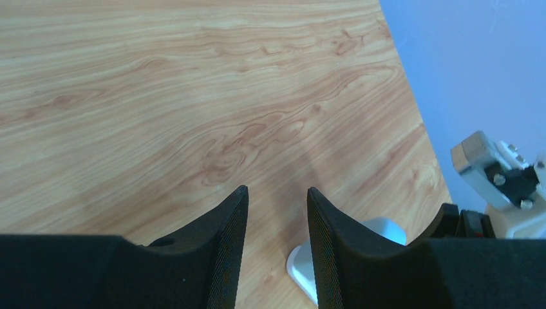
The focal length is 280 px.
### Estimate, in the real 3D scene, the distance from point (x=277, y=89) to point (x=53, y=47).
Roughly 174 mm.

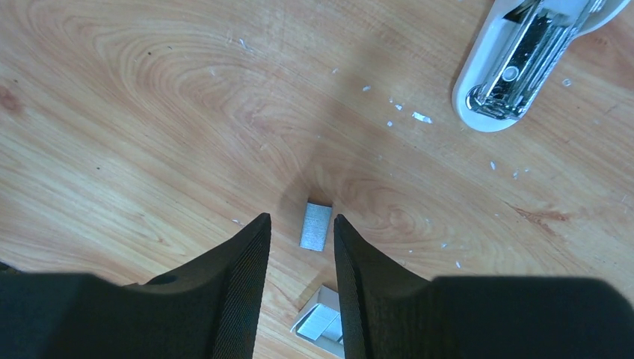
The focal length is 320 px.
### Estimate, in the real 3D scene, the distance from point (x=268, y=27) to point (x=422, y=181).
Roughly 93 mm.

